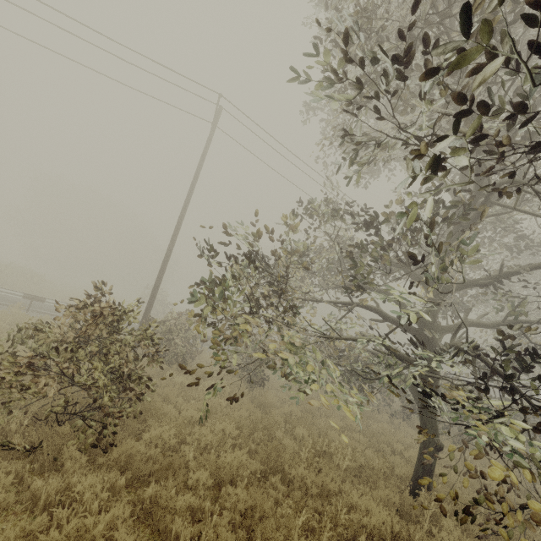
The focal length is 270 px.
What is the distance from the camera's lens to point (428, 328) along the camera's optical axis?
7500 millimetres

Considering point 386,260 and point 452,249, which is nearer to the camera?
point 452,249

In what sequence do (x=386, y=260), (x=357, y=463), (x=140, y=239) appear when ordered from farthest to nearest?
(x=140, y=239) → (x=357, y=463) → (x=386, y=260)

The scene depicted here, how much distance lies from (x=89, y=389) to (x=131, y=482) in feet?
6.08

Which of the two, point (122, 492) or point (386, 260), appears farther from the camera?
point (386, 260)

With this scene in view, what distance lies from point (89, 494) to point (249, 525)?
8.12 feet

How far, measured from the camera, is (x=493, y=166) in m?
2.13

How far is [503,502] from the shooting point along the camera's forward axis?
3.19 m

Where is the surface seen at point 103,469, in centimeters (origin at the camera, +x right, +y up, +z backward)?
(-261, -312, -423)

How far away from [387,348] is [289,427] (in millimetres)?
4354

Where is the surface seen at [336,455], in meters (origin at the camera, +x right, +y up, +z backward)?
(1.68, -4.69, -6.86)

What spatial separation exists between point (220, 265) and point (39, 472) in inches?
173

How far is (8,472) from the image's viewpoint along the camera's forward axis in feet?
13.2

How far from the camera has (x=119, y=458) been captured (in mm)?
4457

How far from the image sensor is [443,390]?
13.1 metres

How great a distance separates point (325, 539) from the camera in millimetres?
4035

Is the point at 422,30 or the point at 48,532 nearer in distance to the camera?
the point at 48,532

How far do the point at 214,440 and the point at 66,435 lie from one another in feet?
8.87

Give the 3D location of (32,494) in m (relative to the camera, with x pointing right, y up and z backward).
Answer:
(-3.26, -3.08, -3.71)

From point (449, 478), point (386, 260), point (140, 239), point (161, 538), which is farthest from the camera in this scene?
point (140, 239)
